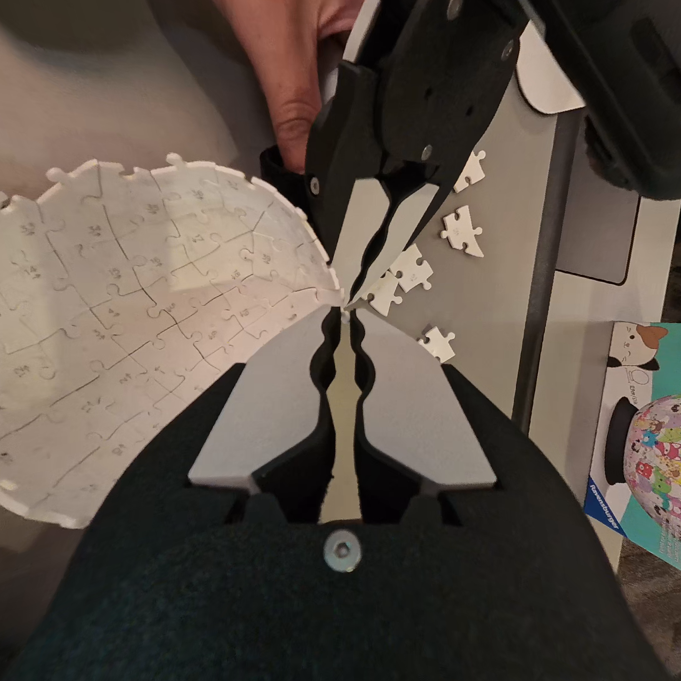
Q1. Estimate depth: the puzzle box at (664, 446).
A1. About 250 mm

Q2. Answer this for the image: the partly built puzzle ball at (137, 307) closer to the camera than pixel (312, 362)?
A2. No

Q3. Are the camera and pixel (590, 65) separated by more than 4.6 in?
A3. No

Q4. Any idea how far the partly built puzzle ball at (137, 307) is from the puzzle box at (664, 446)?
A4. About 393 mm

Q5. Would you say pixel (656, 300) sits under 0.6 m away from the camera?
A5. Yes

